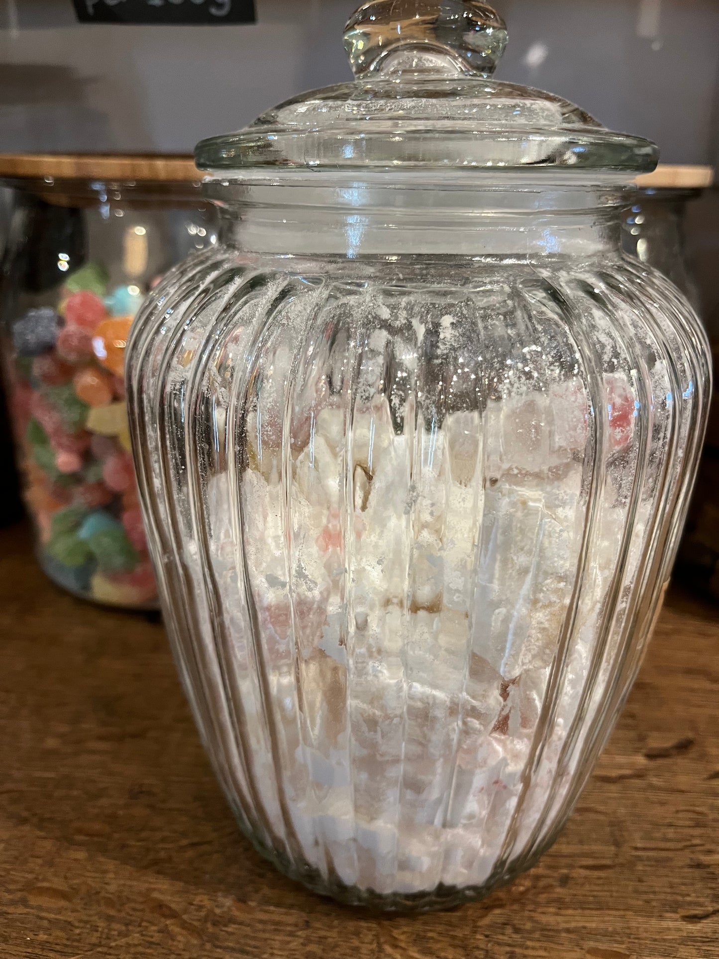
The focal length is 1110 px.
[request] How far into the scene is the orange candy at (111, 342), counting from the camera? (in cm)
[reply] 48.0 cm
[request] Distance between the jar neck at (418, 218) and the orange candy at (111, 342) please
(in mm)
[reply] 218 mm
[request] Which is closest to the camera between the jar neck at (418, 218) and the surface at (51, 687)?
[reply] the jar neck at (418, 218)
